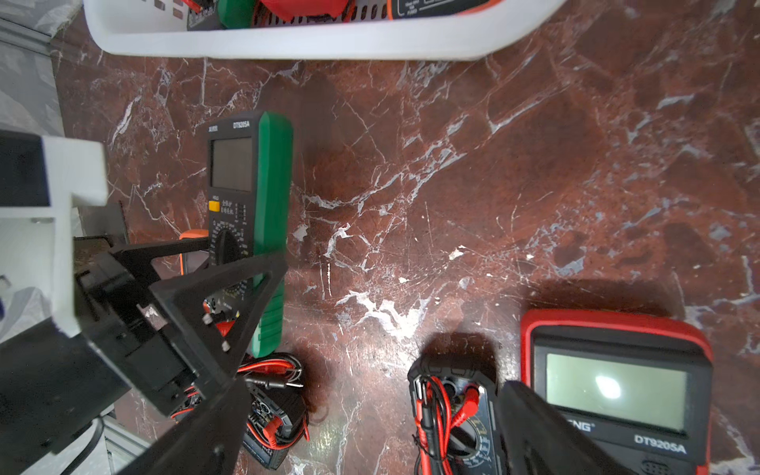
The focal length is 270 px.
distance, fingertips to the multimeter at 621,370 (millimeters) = 152
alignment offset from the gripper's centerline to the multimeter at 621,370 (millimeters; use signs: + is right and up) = 141, -41
